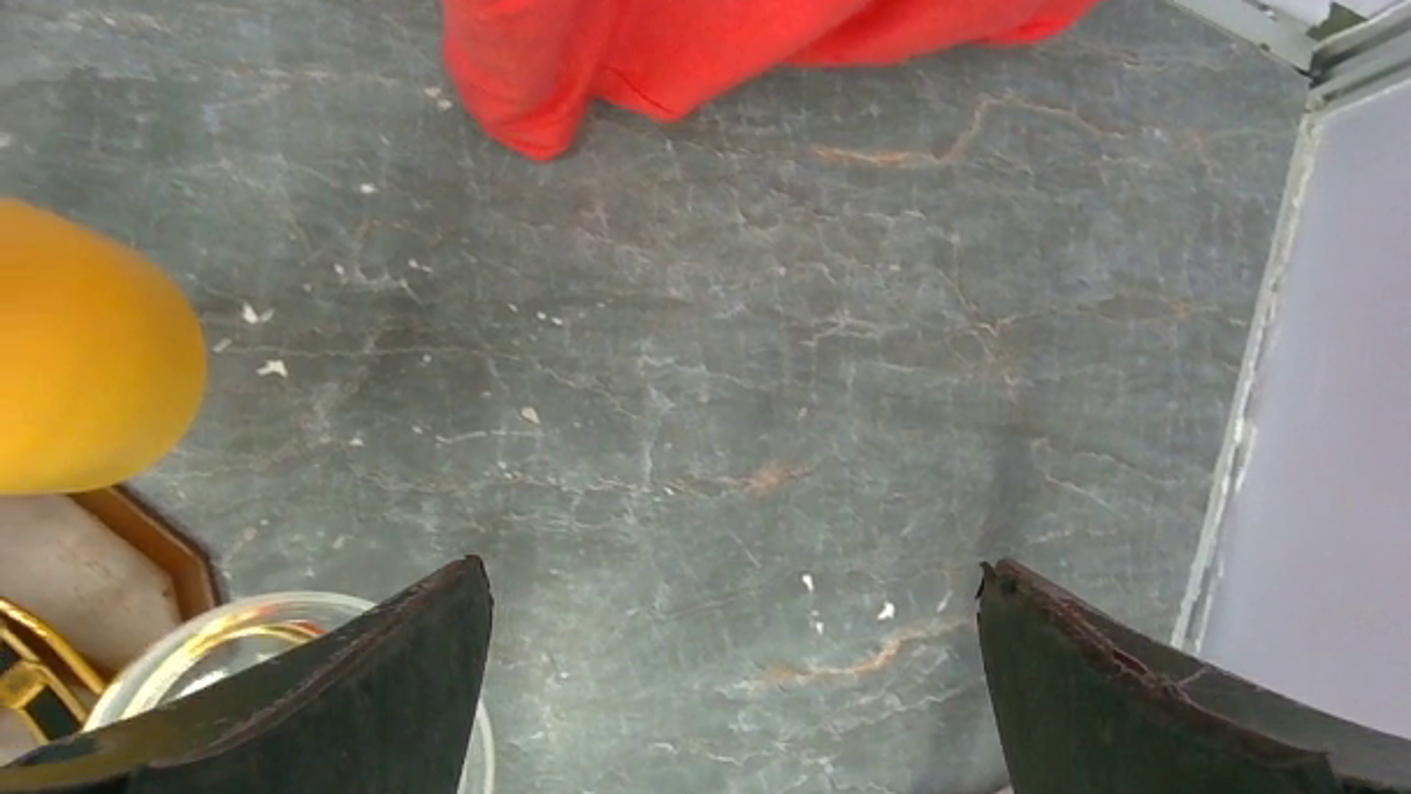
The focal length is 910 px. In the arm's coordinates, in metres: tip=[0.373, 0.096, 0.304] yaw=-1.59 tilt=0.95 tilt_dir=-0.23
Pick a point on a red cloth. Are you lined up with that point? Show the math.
Red cloth: pixel (641, 19)
Where the gripper would land if lowered vertically: (563, 541)
Error right in the picture ≈ 0.020 m
Error up in the picture ≈ 0.207 m
Picture right, in the arm's axes = (cos(yaw), sin(yaw)) = (cos(-1.59), sin(-1.59)) = (-0.019, -1.000)
Picture up, in the arm's axes = (-sin(yaw), cos(yaw)) = (1.000, -0.019)
Move = error right × picture right + error up × picture up = 0.020 × (-0.019, -1.000) + 0.207 × (1.000, -0.019) = (0.207, -0.024) m
Goal = tip + move = (0.373, 0.096) + (0.207, -0.024) = (0.580, 0.072) m
Length of the move = √(0.207² + (-0.024)²) = 0.208 m
Lined up (within 0.02 m)? 0.208 ≥ 0.02, so no
